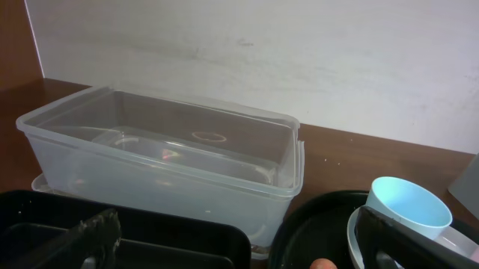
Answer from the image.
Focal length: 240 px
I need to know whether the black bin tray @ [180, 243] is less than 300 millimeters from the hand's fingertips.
yes
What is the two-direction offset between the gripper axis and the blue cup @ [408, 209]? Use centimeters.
right 20.6 centimeters, down 13.9 centimeters
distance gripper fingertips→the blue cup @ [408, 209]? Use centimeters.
29.2 centimeters
